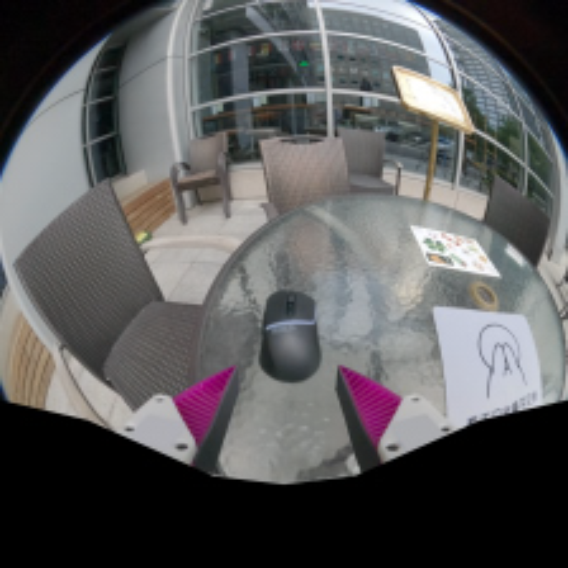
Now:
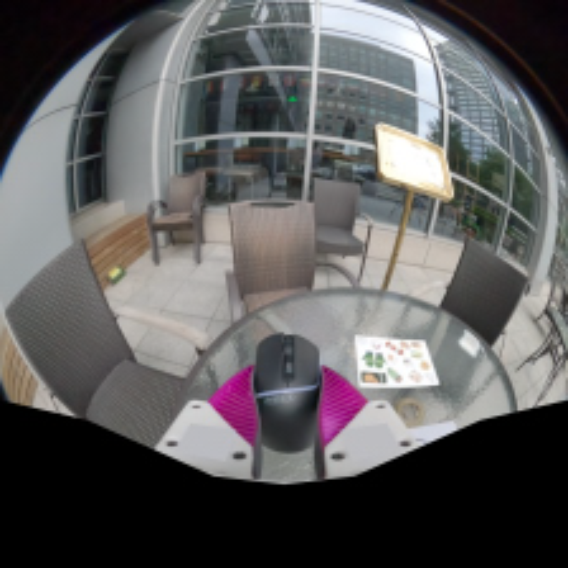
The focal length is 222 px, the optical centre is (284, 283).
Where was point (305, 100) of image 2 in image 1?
[317, 63]
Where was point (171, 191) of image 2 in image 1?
[192, 153]
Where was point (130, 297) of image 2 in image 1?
[158, 257]
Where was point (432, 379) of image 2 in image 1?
[493, 271]
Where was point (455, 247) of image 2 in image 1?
[481, 199]
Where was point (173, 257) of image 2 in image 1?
[201, 215]
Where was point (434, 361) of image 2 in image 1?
[490, 258]
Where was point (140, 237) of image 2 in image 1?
[165, 201]
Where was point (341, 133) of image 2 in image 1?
[358, 89]
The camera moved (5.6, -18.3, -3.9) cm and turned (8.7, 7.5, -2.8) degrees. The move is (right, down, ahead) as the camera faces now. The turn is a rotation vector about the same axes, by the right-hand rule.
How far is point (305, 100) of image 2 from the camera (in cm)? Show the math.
Match in image 1: (317, 63)
Lens distortion: too large to triangulate
Estimated depth: about 194.6 cm
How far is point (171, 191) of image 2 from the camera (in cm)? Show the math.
Match in image 1: (192, 153)
Lens distortion: too large to triangulate
Estimated depth: about 232.6 cm
